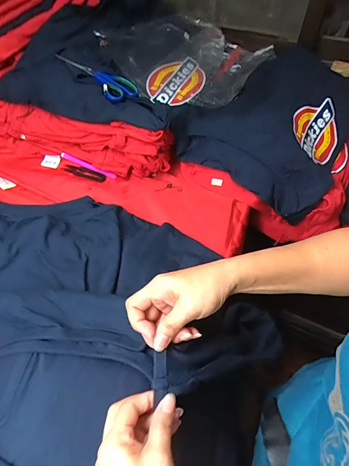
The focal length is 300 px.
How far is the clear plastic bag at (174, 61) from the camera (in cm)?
74.1
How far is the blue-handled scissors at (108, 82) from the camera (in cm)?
63.1
